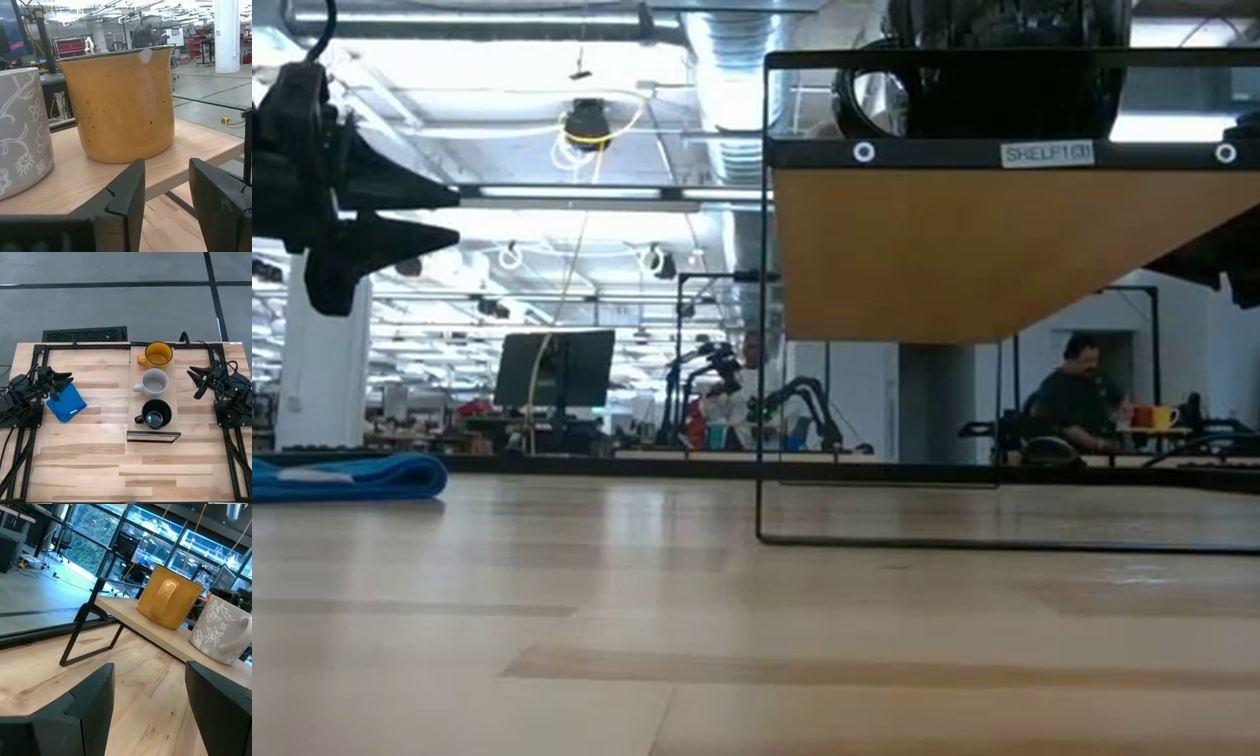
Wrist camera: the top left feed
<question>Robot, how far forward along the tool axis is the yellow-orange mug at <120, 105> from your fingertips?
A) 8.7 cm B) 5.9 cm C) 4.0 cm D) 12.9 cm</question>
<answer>A) 8.7 cm</answer>
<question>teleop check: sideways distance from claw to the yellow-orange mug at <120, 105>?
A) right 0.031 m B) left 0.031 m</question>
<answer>B) left 0.031 m</answer>
